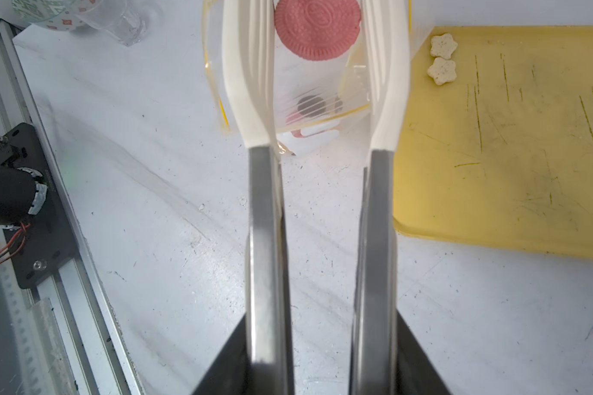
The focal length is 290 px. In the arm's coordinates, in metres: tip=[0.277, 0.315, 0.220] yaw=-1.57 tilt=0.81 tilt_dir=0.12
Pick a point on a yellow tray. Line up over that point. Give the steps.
Yellow tray: pixel (572, 151)
Spot straight below the gripper: (323, 321)
Gap right in the image: about 0.226 m
Gap up in the image: about 0.118 m
Image right, in the arm's axes = (cos(yaw), sin(yaw)) = (cos(-1.57), sin(-1.57)) = (0.001, -1.000)
Image up, in the arm's axes = (-sin(yaw), cos(yaw)) = (1.000, 0.001)
Move = gap right * image right + gap up * image up = 0.226 * (0.001, -1.000) + 0.118 * (1.000, 0.001) = (0.118, -0.226) m
New position = tip + move = (0.277, 0.315) + (0.118, -0.226) = (0.395, 0.089) m
Distance to move = sqrt(0.118^2 + (-0.226)^2) = 0.255 m
Lined up before moving (within 0.02 m)? 0.255 >= 0.02, so no
